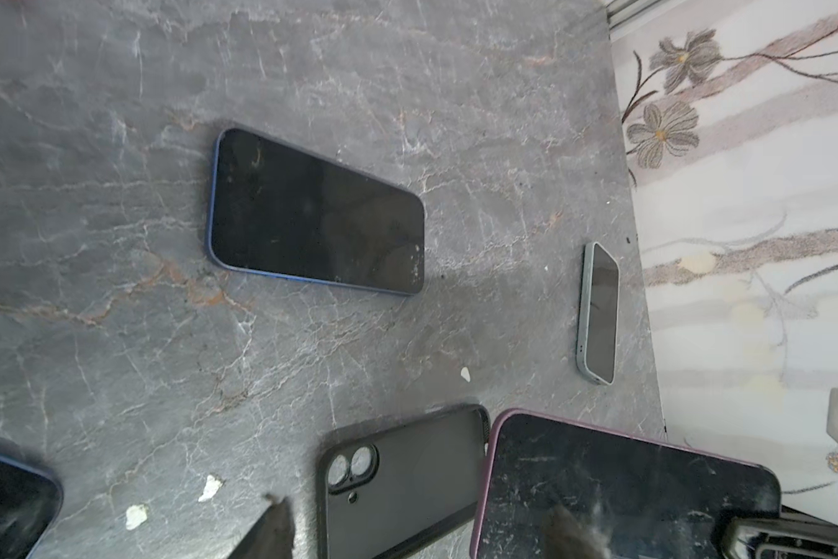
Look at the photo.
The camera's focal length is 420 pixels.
If you cut the photo in half but wanted to keep the purple phone, which half would you keep, left or right?
=> Right
If the purple phone were reflected across the gripper in the camera view, which side of the gripper would it end up on, left or right?
=> Left
